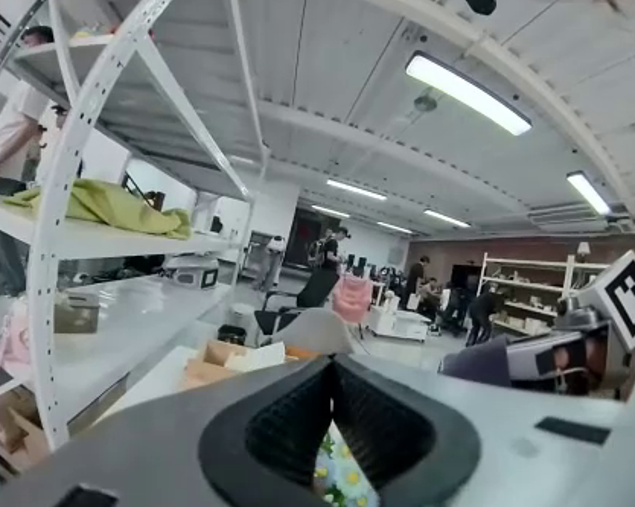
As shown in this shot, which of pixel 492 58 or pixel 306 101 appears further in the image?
pixel 306 101

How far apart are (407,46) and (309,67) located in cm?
100.7

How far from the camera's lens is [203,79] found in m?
0.987

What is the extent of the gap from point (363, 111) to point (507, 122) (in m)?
1.647

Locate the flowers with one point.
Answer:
(346, 497)

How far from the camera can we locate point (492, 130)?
2.013 meters

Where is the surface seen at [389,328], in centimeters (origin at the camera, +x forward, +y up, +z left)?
(360.8, -123.8, -117.0)

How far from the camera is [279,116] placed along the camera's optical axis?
2734mm

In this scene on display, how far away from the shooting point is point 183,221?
85.3 cm

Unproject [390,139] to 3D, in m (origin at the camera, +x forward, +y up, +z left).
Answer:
(2.936, 1.607, -1.023)

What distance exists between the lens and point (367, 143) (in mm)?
2922

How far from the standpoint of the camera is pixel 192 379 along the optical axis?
1.337 feet

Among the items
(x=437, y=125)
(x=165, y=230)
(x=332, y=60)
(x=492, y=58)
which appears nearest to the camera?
(x=165, y=230)

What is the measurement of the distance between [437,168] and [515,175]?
121.8 cm

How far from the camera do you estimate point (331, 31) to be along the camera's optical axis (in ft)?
4.758

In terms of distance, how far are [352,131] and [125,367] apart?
3.247 m

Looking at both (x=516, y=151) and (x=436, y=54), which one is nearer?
(x=436, y=54)

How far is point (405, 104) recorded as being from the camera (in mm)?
2150
